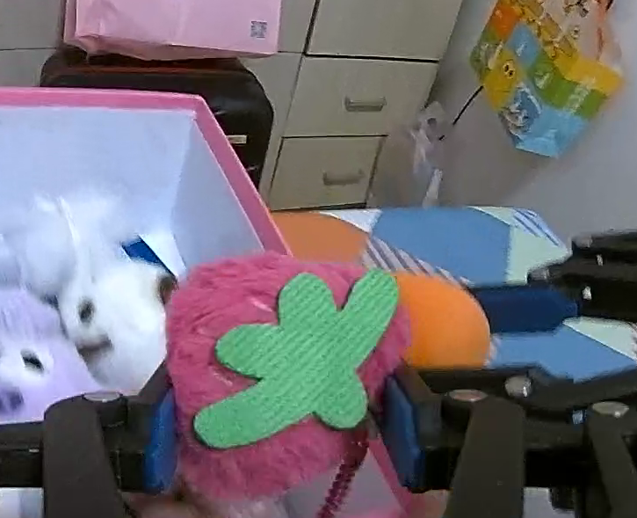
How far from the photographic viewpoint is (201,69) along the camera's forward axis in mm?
985

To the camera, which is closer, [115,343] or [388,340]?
[388,340]

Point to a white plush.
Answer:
(113, 314)

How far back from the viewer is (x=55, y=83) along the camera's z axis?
878 millimetres

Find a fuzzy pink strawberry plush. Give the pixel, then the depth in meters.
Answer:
(262, 418), 0.122 meters

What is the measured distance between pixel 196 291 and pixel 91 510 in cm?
7.9

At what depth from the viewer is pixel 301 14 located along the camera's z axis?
3.793 ft

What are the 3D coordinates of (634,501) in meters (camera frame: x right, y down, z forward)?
(0.038, 0.029, 0.068)

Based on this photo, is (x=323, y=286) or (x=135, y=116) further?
(x=135, y=116)

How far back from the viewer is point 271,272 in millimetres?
148

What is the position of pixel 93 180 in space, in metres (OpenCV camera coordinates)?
(-0.142, -0.049, 0.397)

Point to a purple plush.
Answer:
(6,366)

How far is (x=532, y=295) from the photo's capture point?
0.213 m

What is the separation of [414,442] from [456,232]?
47.4 cm

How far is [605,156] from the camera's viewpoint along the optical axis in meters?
1.017

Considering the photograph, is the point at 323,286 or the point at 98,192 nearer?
the point at 323,286

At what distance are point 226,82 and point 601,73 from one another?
23.39 inches

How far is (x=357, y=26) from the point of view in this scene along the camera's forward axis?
4.043ft

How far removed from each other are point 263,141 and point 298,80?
0.294 m

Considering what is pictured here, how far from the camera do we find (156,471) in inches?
4.16
